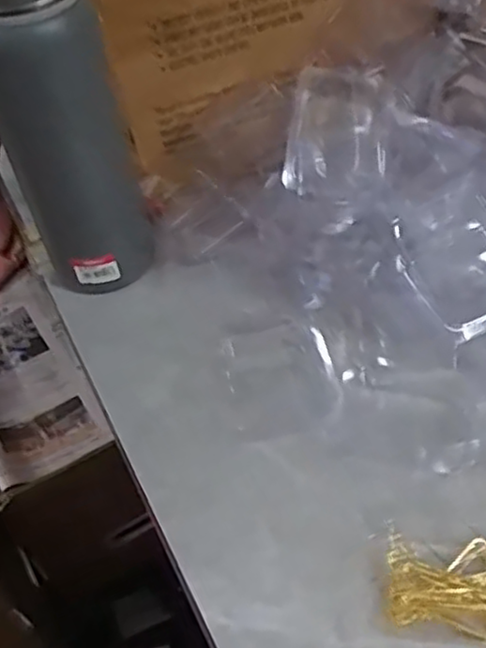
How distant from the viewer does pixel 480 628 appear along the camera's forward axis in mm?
354

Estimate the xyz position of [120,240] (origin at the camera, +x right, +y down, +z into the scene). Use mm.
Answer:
(-96, -65, 540)

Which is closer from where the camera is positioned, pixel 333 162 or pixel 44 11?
pixel 44 11

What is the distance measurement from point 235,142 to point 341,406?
24.1cm

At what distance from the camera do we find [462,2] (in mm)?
549

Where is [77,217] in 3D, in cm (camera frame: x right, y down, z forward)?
(-12.6, -8.1, 52.3)

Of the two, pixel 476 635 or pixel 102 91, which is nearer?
pixel 476 635

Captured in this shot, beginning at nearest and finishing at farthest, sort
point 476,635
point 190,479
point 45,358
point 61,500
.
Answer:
point 476,635
point 190,479
point 61,500
point 45,358

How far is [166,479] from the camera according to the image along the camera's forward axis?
0.433 meters

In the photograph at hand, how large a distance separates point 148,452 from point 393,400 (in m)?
0.163

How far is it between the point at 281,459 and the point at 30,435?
553mm

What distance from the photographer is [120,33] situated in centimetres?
47.7

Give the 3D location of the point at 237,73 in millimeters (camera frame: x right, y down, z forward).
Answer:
(-4, -201, 548)

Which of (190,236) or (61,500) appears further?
(61,500)

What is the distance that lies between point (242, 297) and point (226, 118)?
0.508ft

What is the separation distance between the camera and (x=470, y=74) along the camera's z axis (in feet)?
1.722

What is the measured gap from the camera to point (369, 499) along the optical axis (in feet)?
1.362

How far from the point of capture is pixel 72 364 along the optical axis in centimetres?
95.2

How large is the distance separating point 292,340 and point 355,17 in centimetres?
26.4

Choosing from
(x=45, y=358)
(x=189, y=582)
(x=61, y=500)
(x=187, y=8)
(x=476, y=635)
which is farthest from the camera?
(x=45, y=358)

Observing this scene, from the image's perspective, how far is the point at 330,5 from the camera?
53.2cm

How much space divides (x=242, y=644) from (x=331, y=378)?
0.176 metres

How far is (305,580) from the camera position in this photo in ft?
1.264
